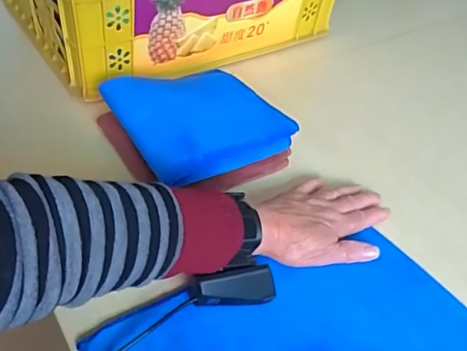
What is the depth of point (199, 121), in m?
0.541
